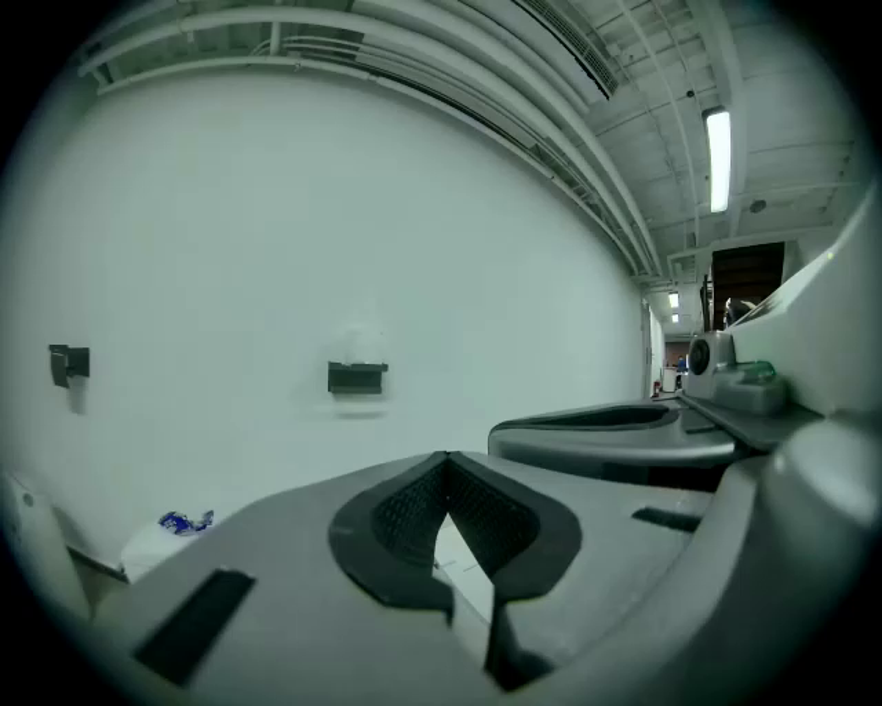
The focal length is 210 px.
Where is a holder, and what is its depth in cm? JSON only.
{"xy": [356, 377], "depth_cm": 63.4}
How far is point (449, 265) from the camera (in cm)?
82.2
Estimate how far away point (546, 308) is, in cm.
116.4
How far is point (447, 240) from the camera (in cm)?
81.6
